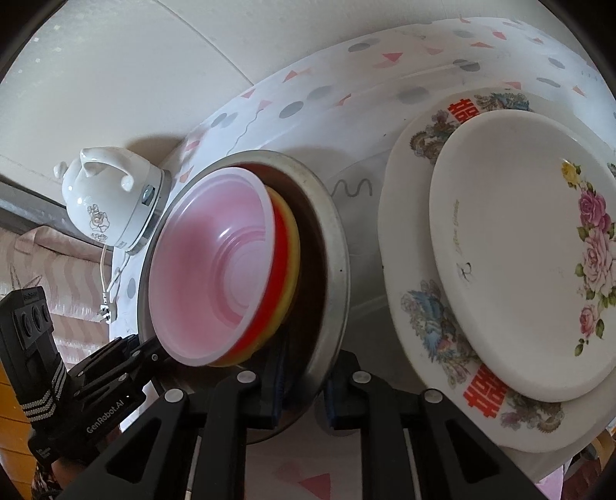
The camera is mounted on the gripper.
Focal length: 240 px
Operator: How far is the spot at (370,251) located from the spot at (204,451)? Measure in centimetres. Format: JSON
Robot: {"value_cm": 13.4}
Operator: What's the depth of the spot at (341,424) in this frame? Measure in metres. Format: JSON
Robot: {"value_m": 0.064}
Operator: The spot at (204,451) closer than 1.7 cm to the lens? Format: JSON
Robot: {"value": false}
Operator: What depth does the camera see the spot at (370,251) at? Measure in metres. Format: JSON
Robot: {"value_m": 0.144}
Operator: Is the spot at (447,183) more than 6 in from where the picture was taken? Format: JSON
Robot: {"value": false}
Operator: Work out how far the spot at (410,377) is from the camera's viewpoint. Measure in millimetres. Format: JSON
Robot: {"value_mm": 114}
